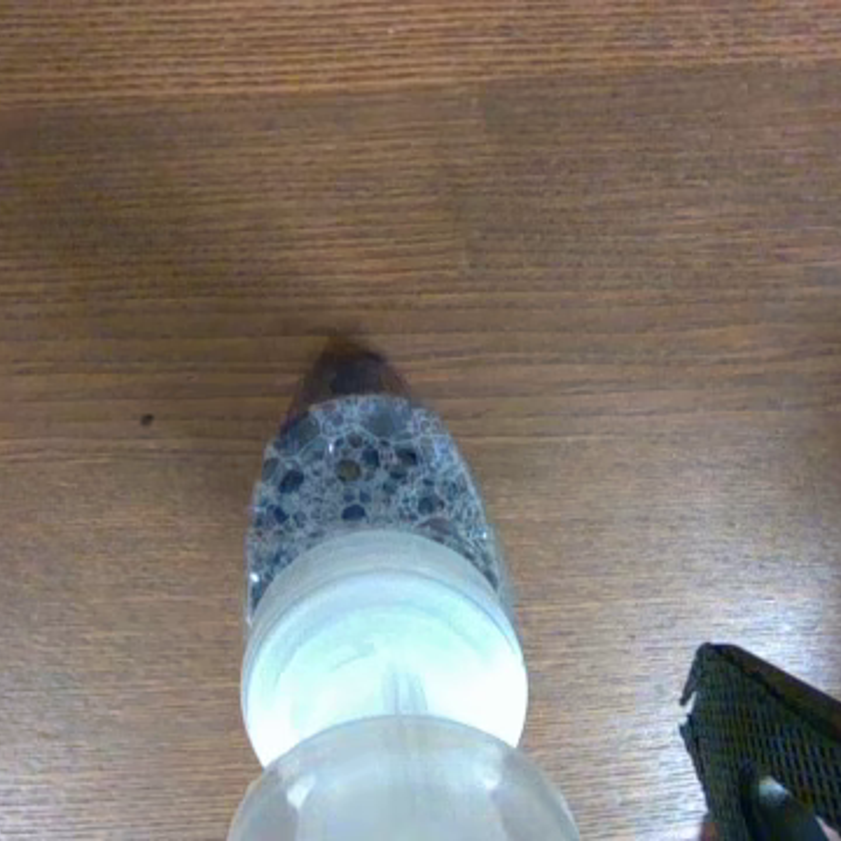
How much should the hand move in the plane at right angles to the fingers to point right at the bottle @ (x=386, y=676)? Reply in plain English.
0.7 cm to the right and 0.1 cm up, roughly.
